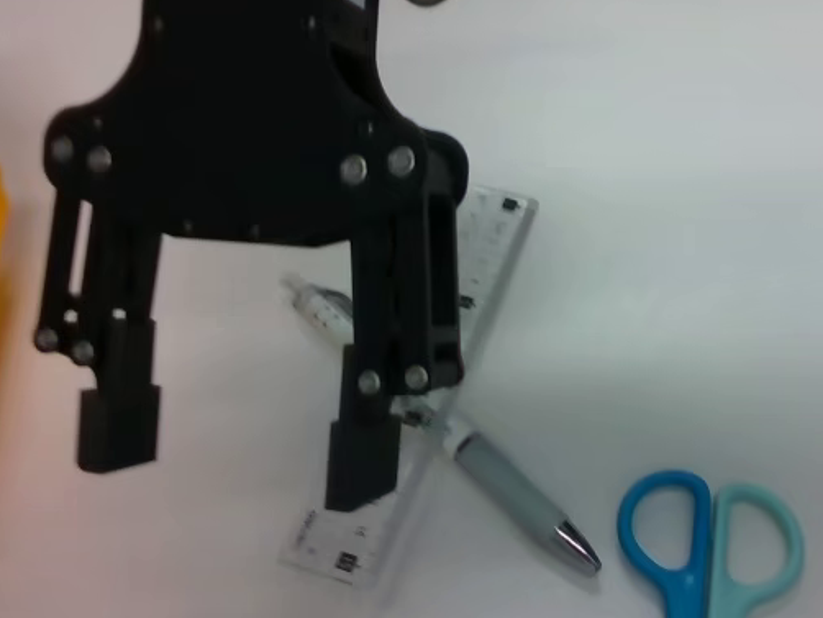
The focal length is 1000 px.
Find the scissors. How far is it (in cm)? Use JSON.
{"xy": [709, 607], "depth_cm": 28.5}
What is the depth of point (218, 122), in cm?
18.1
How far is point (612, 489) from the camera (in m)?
0.31
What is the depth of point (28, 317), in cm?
36.0
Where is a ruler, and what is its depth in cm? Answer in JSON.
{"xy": [336, 545], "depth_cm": 28.5}
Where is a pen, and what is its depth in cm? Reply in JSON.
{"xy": [322, 307], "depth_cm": 34.2}
